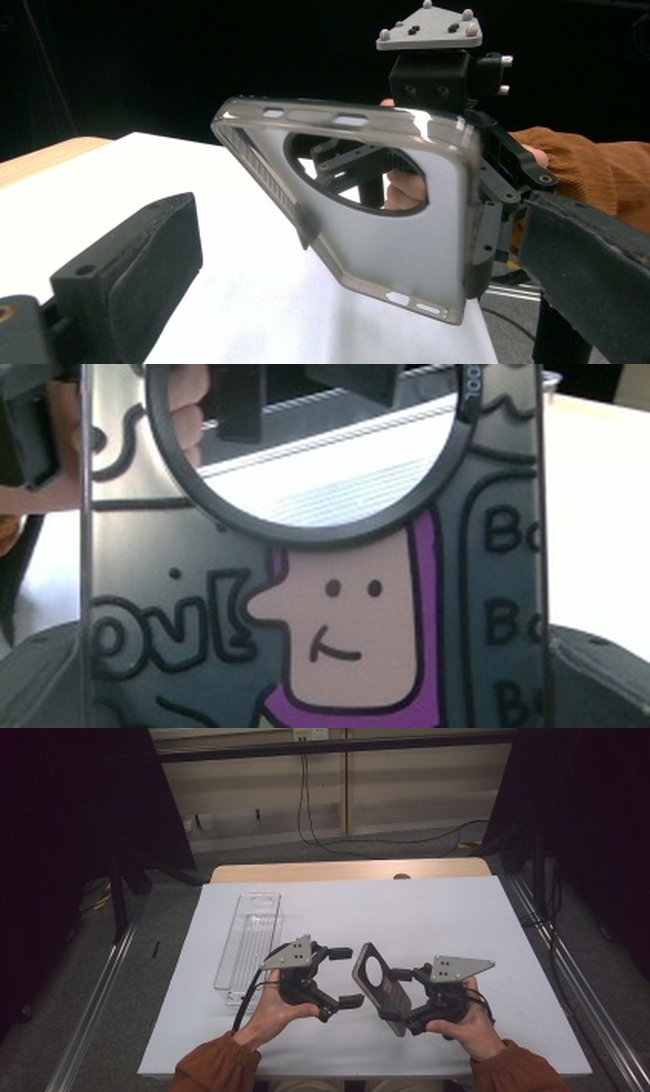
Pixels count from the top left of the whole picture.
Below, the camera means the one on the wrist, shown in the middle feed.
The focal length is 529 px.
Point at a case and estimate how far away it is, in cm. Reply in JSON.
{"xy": [319, 663], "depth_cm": 7.6}
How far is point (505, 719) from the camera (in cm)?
7.6
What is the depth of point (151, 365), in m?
0.077
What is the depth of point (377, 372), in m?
0.144
